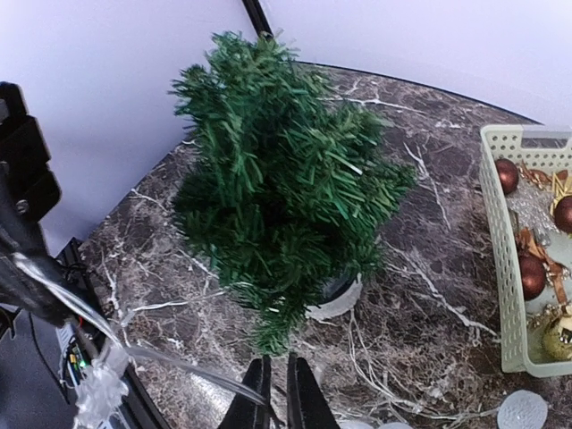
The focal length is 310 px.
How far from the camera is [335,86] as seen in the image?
606 millimetres

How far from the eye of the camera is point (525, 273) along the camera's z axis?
0.783ft

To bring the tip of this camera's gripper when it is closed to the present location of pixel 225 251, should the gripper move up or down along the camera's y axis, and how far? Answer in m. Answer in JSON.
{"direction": "up", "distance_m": 0.030}

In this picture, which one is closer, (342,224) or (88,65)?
(342,224)

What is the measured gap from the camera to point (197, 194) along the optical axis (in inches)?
7.33

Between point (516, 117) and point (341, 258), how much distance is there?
1.528ft

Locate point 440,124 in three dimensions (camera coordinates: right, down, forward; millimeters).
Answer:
(272, -151, 449)

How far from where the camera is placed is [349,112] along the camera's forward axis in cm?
16.9

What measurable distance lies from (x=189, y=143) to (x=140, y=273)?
320 millimetres

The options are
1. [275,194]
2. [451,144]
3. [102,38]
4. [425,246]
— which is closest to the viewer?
[275,194]

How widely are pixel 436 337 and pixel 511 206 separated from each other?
0.632 feet

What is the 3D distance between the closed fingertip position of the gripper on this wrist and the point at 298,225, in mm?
93

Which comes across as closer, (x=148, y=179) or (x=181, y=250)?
(x=181, y=250)

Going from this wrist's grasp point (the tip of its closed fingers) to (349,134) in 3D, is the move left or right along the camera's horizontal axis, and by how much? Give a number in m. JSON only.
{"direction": "right", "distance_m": 0.038}

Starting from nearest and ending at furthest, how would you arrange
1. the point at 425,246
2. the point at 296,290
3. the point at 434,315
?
the point at 296,290, the point at 434,315, the point at 425,246

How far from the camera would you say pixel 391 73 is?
0.59 metres

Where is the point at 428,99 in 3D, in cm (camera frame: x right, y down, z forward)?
(27.8, -21.3, 49.0)

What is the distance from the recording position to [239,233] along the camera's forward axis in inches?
6.88

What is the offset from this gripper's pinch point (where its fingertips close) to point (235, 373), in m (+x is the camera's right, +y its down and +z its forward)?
(-0.051, 0.138, 0.240)

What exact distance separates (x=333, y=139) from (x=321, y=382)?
0.27 metres

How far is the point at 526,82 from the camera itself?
1.214ft

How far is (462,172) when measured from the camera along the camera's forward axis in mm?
384

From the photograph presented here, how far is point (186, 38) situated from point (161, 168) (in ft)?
1.05

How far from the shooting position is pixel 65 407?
36.0 cm

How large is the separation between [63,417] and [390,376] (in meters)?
0.51

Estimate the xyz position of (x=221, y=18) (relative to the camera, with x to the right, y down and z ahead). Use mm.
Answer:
(-143, -497, 656)

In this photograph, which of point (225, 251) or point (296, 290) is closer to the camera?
point (225, 251)
